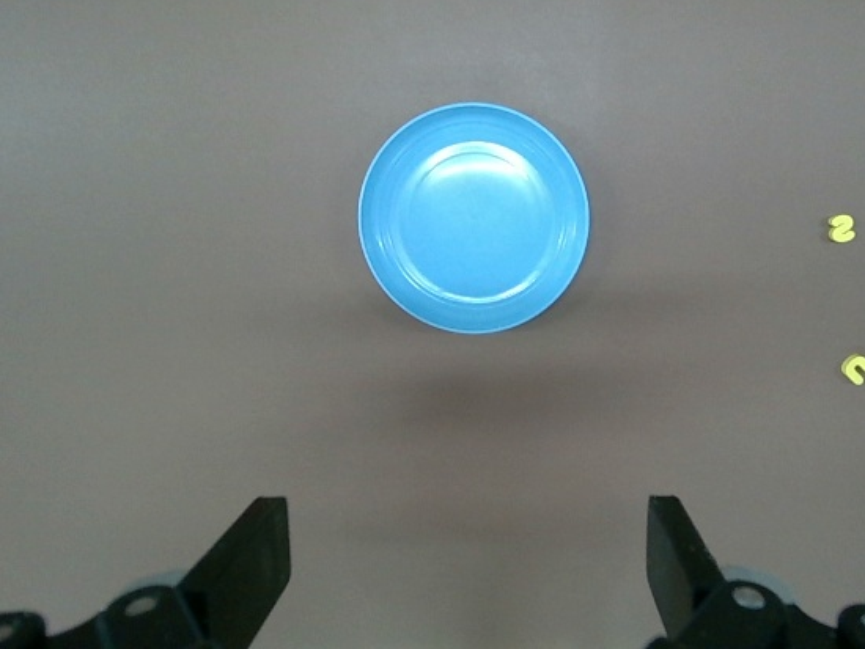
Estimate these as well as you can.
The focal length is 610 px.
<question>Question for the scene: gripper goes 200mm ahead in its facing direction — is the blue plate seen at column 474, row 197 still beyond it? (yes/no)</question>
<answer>Yes</answer>
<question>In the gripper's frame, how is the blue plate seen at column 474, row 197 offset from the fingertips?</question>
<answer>20mm left, 101mm up, 380mm forward</answer>
